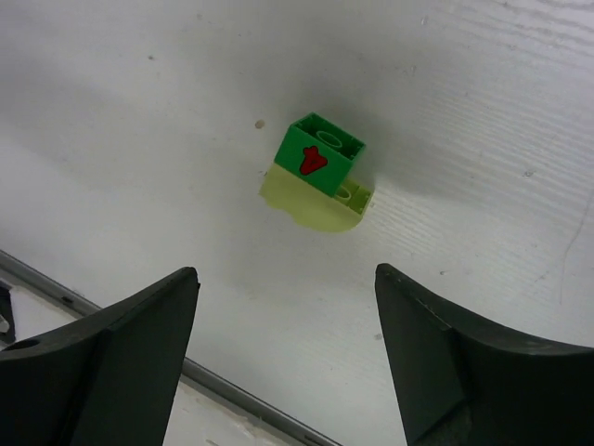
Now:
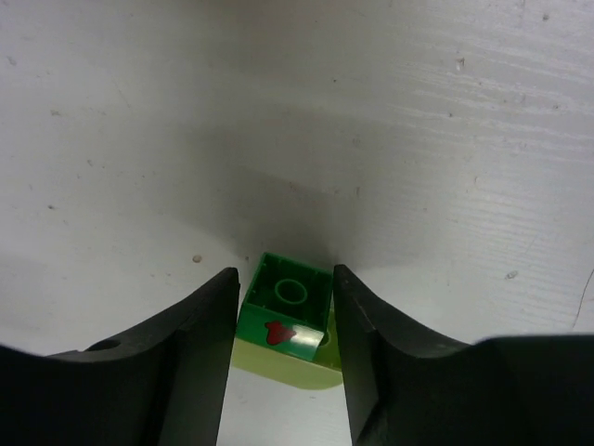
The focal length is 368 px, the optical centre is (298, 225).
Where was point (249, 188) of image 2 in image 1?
[324, 56]
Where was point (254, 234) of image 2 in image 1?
[316, 104]
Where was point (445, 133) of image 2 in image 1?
[497, 20]
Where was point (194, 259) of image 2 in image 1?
[256, 125]
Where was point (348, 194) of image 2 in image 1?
[405, 72]
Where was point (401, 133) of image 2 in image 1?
[461, 17]
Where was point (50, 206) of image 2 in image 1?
[150, 57]
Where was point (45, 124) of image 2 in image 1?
out of view
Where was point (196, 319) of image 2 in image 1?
on the gripper
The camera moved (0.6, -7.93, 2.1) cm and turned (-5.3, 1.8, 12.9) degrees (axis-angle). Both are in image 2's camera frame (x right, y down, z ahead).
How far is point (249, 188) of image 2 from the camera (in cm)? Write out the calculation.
Same point in image 1: (324, 56)
Lens distortion: small
With the camera's turn undone = (324, 56) rotated by (5.3, -1.8, -12.9) degrees = (269, 13)
Parallax in y = 13 − 188 = -175 px
Pixels from centre = 13 − 225 = -212 px
Depth = (focal length × move down − pixels from centre × move ahead) / parallax = (368 × (-7.93) − (-212) × 2.1) / (-175) = (-2918.24 − (-445.2)) / (-175) = -2473.04 / (-175) = 14.1 cm
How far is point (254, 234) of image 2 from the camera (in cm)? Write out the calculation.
Same point in image 1: (316, 104)
Lens distortion: small
With the camera's turn undone = (316, 104) rotated by (5.3, -1.8, -12.9) degrees = (273, 66)
Parallax in y = 66 − 234 = -168 px
Pixels from centre = 66 − 225 = -159 px
Depth = (focal length × move down − pixels from centre × move ahead) / parallax = (368 × (-7.93) − (-159) × 2.1) / (-168) = (-2918.24 − (-333.9)) / (-168) = -2584.34 / (-168) = 15.4 cm
